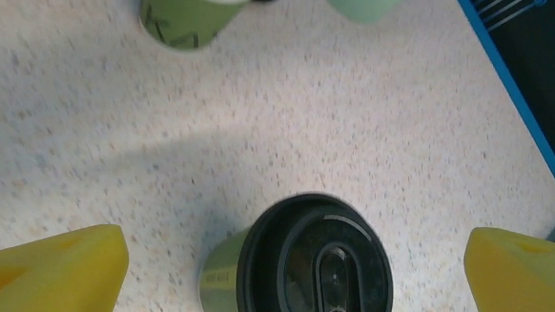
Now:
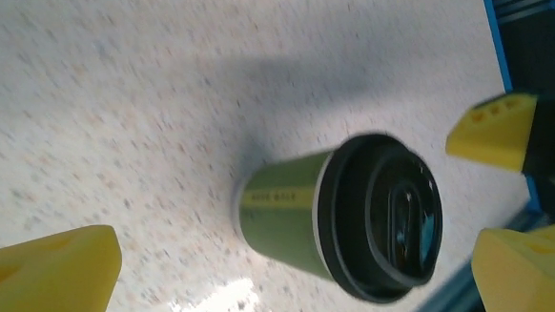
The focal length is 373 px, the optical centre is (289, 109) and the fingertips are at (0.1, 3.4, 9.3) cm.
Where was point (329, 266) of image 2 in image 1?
out of view
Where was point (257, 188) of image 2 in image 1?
[209, 269]
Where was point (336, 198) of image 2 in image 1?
[250, 276]
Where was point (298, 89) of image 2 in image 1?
[259, 152]
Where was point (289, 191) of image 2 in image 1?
[225, 271]
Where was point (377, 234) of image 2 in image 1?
[299, 306]
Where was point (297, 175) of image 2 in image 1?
[231, 252]
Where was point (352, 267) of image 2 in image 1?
out of view
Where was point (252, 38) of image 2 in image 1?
[200, 114]
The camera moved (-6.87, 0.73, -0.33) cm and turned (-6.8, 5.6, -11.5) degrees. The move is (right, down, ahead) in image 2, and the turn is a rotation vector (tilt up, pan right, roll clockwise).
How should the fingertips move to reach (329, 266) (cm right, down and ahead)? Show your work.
Same point in image 1: out of view, so can't triangulate
Estimated depth ≈ 17.3 cm
Right of the camera = (x - centre x) × depth / focal length = (329 - 289) × 17.3 / 373 = 1.9 cm
Down from the camera = (y - centre y) × depth / focal length = (266 - 109) × 17.3 / 373 = 7.3 cm
From the fingertips = (right, down, depth) - fingertips = (1.9, 7.3, 17.3) - (0.1, 3.4, 9.3) = (1.8, 3.9, 8.0) cm
Between the fingers? no
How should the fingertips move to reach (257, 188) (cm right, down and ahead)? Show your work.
Same point in image 1: (209, 269)
Lens distortion: small
Without the rotation = (209, 269) rotated by (6.8, -5.6, 11.5) degrees = (148, 201)
Shift in x = 148 - 257 = -109 px
Pixels from centre = 148 - 289 = -141 px
Depth = (focal length × move right - pixels from centre × move ahead) / shift = (373 × (-6.87) - (-141) × (-0.33)) / (-109) = (-2562.51 - 46.53) / (-109) = -2609.04 / (-109) = 23.9 cm
Right of the camera = (x - centre x) × depth / focal length = (257 - 289) × 23.9 / 373 = -2.1 cm
Down from the camera = (y - centre y) × depth / focal length = (188 - 109) × 23.9 / 373 = 5.1 cm
From the fingertips = (right, down, depth) - fingertips = (-2.1, 5.1, 23.9) - (0.1, 3.4, 9.3) = (-2.2, 1.7, 14.6) cm
Between the fingers? no
